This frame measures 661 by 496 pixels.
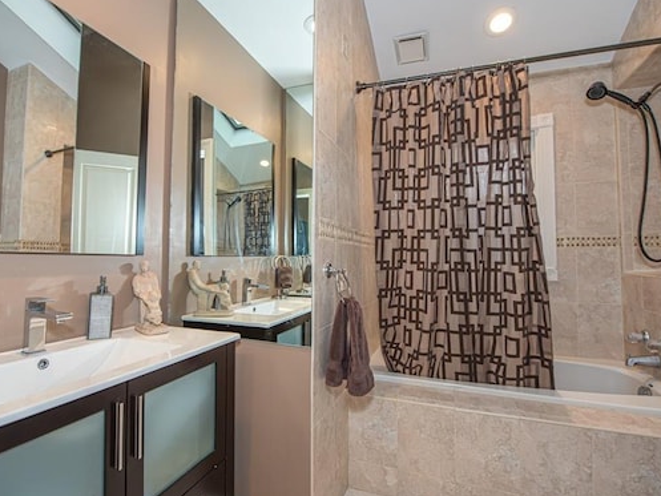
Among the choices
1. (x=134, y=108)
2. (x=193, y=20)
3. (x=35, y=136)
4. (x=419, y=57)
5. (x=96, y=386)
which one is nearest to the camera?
(x=96, y=386)

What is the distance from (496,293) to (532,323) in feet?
0.70

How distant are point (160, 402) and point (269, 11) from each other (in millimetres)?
1633

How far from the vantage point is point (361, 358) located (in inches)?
54.4

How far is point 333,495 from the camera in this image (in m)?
1.47

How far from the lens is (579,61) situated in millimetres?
2325

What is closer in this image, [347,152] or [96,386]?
[96,386]

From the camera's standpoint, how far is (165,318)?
1.47 meters

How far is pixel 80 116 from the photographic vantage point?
110cm

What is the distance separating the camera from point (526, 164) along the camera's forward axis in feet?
5.47

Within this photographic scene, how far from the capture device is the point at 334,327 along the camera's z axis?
140 cm

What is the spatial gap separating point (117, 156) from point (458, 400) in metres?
1.80

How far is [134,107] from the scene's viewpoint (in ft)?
4.34

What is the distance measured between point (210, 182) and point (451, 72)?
1378mm

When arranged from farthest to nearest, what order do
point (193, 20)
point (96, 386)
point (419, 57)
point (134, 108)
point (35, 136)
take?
point (419, 57) > point (193, 20) > point (134, 108) > point (35, 136) > point (96, 386)

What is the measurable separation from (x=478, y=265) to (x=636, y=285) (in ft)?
3.76

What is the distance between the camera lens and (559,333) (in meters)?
2.42

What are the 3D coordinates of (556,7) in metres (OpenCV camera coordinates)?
(1.29, -1.39, 1.99)

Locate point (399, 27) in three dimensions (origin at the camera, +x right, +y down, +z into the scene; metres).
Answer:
(0.43, -1.40, 2.13)

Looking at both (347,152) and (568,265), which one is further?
(568,265)

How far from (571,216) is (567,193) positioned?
16 cm

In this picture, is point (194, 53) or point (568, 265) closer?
point (194, 53)

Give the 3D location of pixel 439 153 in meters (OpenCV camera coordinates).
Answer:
(0.57, -0.50, 1.81)
